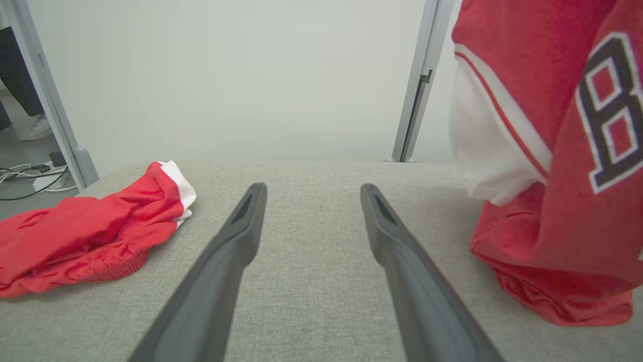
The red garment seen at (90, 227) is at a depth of 22cm.
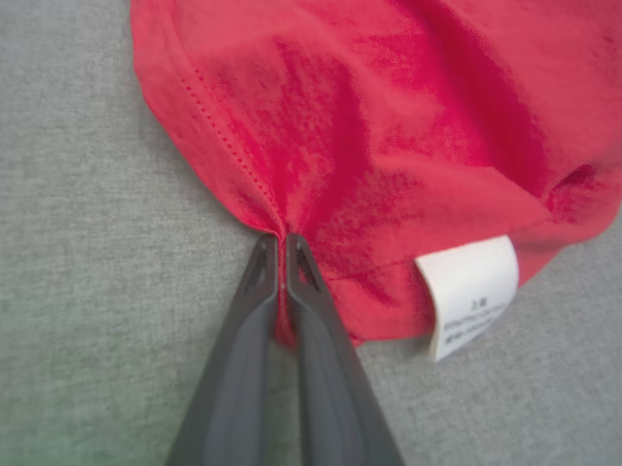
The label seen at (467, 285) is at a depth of 8cm.
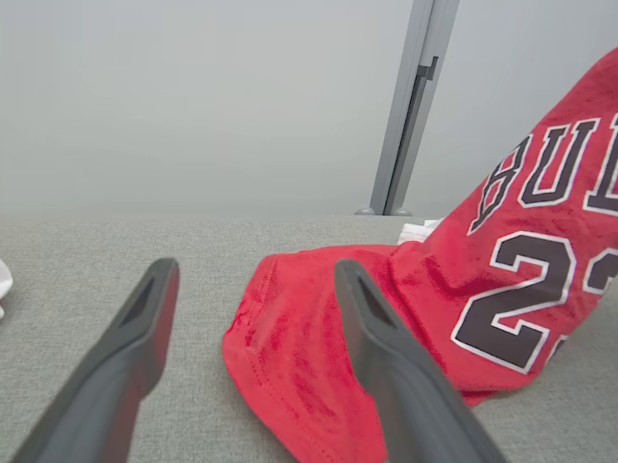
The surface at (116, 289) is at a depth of 28cm.
